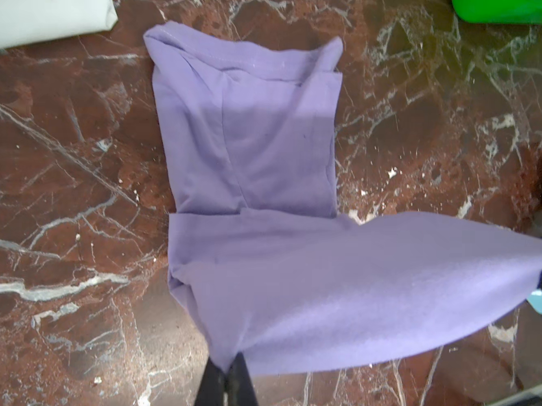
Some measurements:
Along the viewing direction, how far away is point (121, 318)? 22.5 cm.
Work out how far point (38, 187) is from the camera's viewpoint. 20.1 cm.
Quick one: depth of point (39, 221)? 20.1 cm.
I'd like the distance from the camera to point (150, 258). 23.9 cm.
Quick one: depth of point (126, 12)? 23.9 cm.
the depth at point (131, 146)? 23.6 cm.
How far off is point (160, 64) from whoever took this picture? 24.0 cm.
